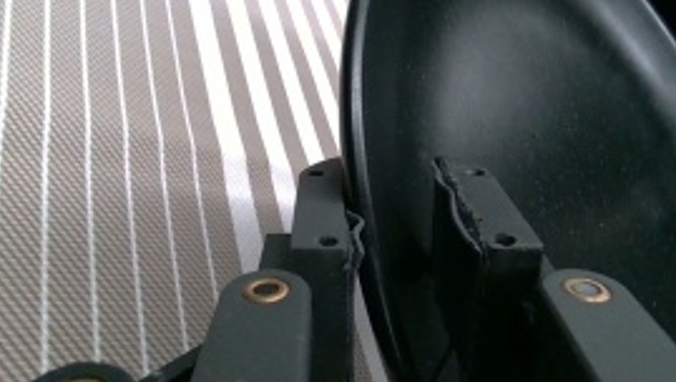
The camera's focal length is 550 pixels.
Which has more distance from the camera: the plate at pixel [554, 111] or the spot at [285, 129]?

the spot at [285, 129]

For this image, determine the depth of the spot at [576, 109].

19.6 cm

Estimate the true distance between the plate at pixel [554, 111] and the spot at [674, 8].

143.9 cm

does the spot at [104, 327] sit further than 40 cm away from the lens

no

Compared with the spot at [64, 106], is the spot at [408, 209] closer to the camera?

yes

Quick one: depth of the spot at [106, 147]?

18.4 cm

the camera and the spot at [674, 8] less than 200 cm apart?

yes

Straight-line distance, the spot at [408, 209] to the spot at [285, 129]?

14.3 cm

